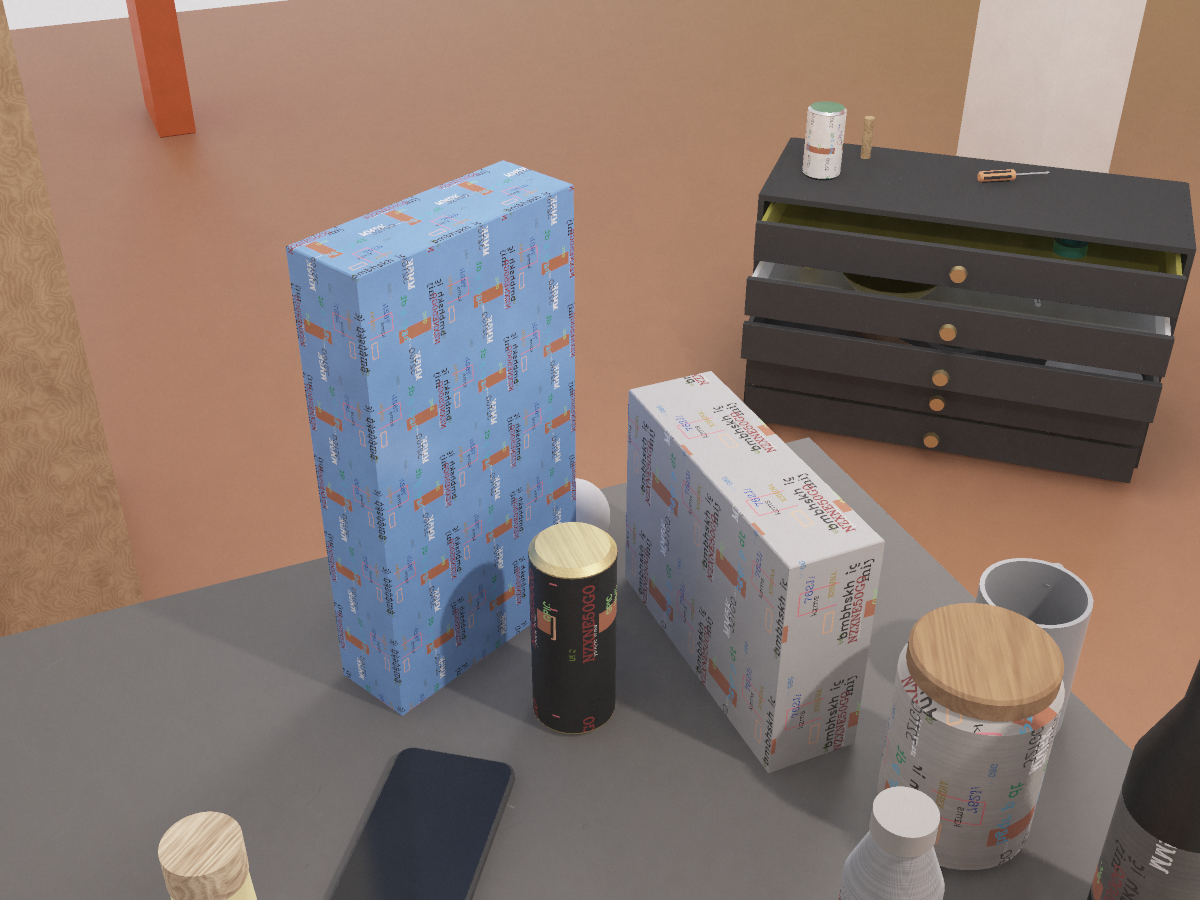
How far is the box near [439, 417] away from the can near [573, 626] (mm)? Answer in a sentence.
Answer:
From the box near [439, 417] to the can near [573, 626] it is 147 millimetres.
What's the camera depth reading for the box near [439, 417] (mm)? Answer in a sentence.
Answer:
Along the camera's viewing axis, the box near [439, 417] is 790 millimetres out.
hey which is further back, the jar near [975, 727] or pixel [663, 202]
Answer in a sentence.
Answer:
From the camera's viewpoint, the farther of the jar near [975, 727] and pixel [663, 202] is pixel [663, 202].
the depth at pixel [419, 166] (mm)? Answer in a sentence.
Answer:
Seen from the camera, pixel [419, 166] lies at a depth of 3528 millimetres.
Pixel [397, 210] or pixel [382, 197]: which one is farther away from the camera? Answer in a sentence.
Answer:
In this photo, of pixel [397, 210] and pixel [382, 197], the more distant one is pixel [382, 197].
